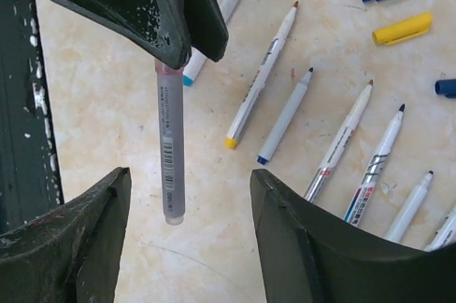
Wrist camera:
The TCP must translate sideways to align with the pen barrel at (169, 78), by one centimetre left.
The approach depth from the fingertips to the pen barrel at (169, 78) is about three centimetres.
